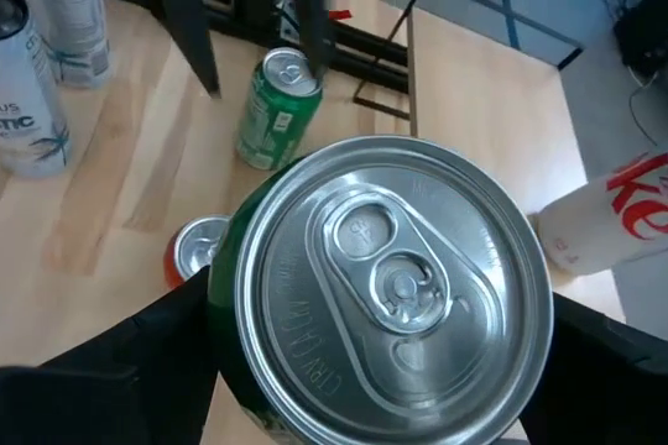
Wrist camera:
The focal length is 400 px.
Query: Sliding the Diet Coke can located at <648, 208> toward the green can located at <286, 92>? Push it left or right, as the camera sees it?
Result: left
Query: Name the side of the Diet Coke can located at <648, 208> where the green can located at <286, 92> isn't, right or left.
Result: right
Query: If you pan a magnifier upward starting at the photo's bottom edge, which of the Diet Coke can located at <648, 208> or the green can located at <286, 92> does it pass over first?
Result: the Diet Coke can
